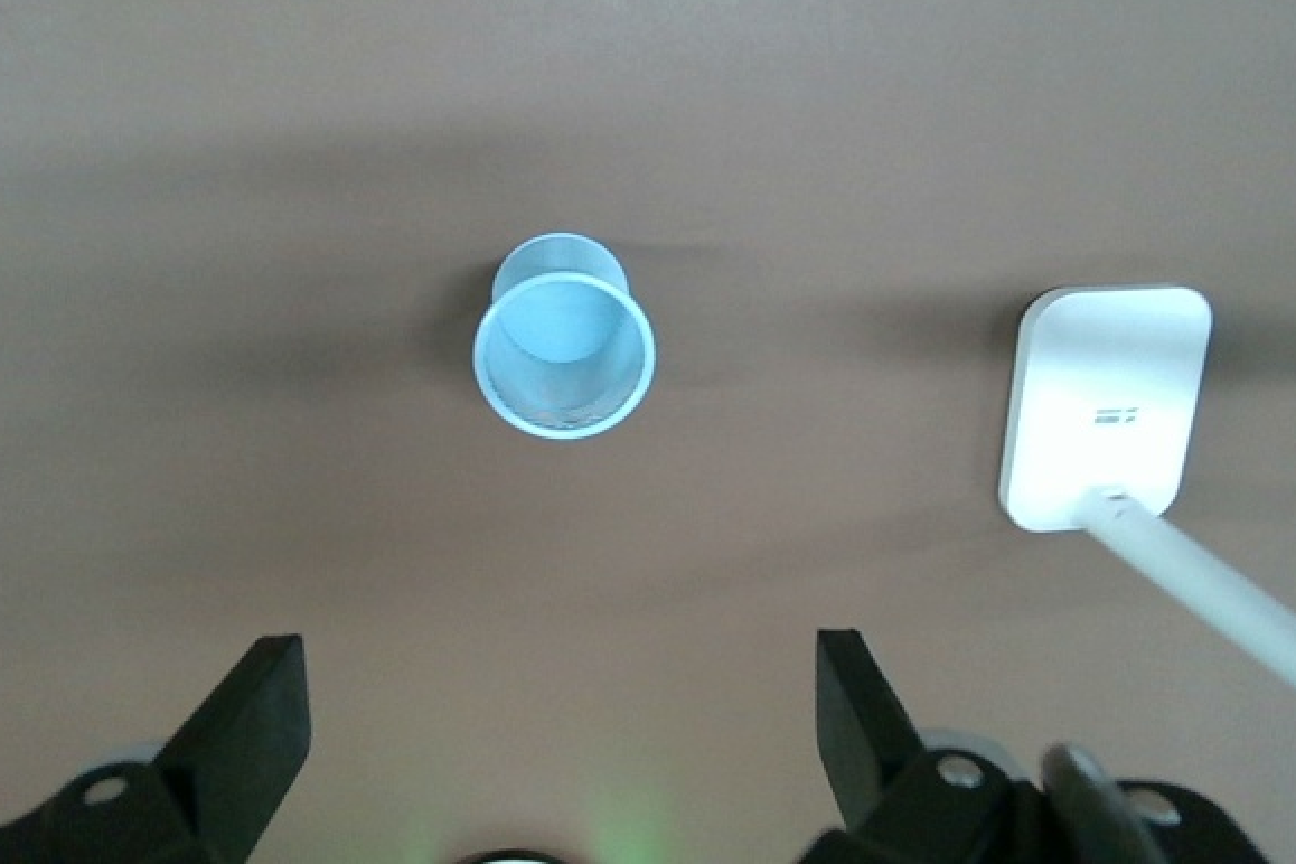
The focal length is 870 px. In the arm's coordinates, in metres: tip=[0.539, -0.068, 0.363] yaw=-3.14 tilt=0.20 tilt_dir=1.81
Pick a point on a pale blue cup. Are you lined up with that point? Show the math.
Pale blue cup: at (562, 363)
Going straight down, the gripper lands at: (563, 271)
Error right in the picture ≈ -0.003 m
Error up in the picture ≈ -0.074 m
Picture right, in the arm's axes = (cos(yaw), sin(yaw)) = (cos(-3.14), sin(-3.14)) = (-1.000, -0.002)
Picture up, in the arm's axes = (-sin(yaw), cos(yaw)) = (0.002, -1.000)
Move = error right × picture right + error up × picture up = -0.003 × (-1.000, -0.002) + (-0.074) × (0.002, -1.000) = (0.003, 0.074) m
Target = tip + move = (0.539, -0.068) + (0.003, 0.074) = (0.542, 0.006) m
Distance to move = √(0.003² + 0.074²) = 0.074 m
Lined up (within 0.02 m)? 0.074 ≥ 0.02, so no
